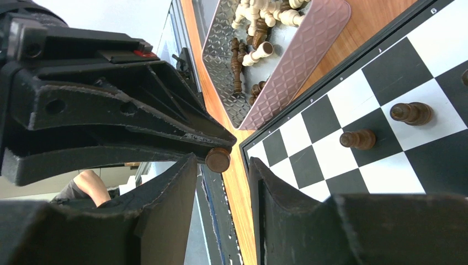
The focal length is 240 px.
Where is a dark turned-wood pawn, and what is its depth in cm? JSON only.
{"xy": [413, 113], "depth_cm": 14.1}
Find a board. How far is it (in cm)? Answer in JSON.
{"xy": [407, 69], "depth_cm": 16.0}
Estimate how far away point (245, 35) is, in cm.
36.5
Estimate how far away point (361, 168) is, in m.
0.187
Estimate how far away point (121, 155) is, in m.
0.142
